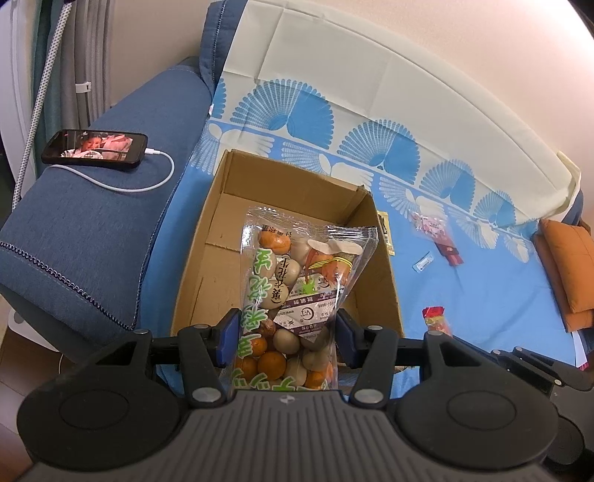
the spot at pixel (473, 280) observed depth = 0.643m
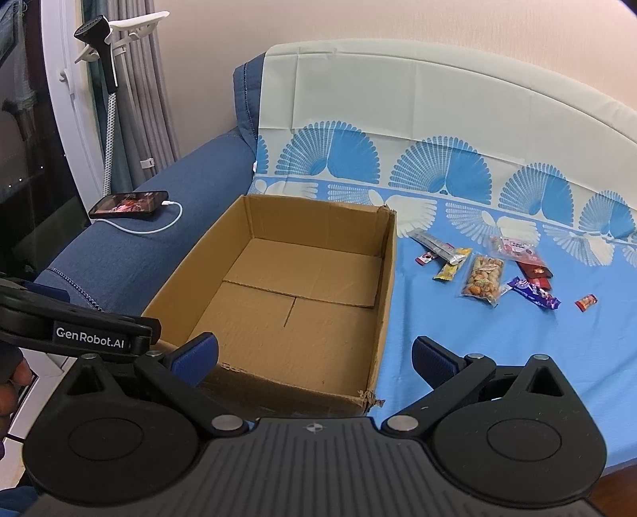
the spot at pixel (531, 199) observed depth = 0.627m
